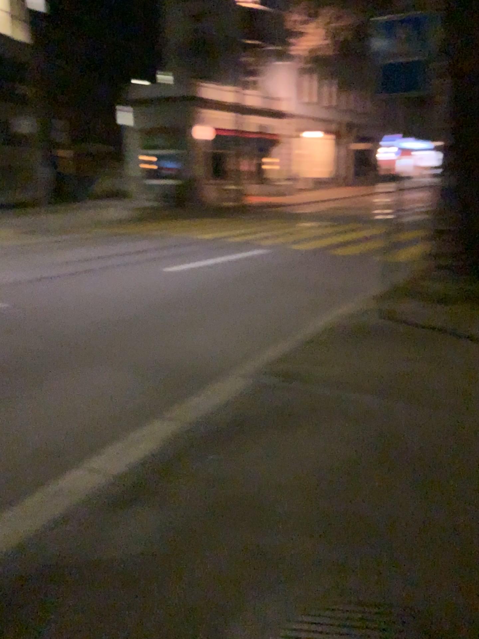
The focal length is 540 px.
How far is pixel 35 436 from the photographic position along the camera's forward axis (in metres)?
3.58

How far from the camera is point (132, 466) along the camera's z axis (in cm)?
302

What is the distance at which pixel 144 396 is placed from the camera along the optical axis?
4199 mm

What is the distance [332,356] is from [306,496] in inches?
83.4

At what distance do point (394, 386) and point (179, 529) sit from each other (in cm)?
215

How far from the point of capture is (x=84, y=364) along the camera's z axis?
4.86m

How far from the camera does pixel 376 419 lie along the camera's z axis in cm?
349

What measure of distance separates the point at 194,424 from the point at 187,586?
150 centimetres

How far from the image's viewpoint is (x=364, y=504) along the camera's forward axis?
2.59 metres

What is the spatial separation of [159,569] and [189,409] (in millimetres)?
1678

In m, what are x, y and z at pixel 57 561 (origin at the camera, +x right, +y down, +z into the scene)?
(-0.78, 1.07, 2.30)

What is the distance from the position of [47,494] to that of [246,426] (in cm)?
127

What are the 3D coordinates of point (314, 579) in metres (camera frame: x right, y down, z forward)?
(0.30, 1.06, 2.13)

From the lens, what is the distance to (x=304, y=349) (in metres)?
4.88

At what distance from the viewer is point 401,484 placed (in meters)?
2.75

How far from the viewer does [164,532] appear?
8.05 ft

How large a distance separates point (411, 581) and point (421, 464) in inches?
36.6

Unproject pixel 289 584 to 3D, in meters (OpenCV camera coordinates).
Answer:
(0.20, 1.07, 2.10)
